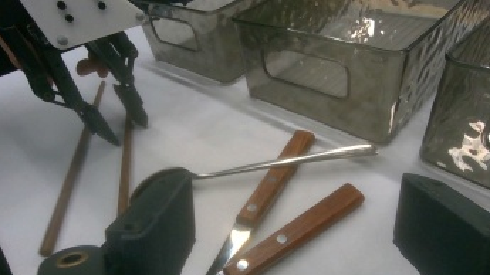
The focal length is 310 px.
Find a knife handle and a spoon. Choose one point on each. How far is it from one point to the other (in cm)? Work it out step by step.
Knife handle: pixel (243, 270), depth ≈ 16.7 cm
Spoon: pixel (358, 150), depth ≈ 22.8 cm
Gap across the image ≈ 10.6 cm
Depth gap = 22.8 − 16.7 = 6.1 cm
Total distance = √(gap across the image² + depth gap²) = √(10.6² + 6.1²) = 12.2 cm
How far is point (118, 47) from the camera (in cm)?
25.5
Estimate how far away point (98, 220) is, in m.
0.224
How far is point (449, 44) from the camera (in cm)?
24.5
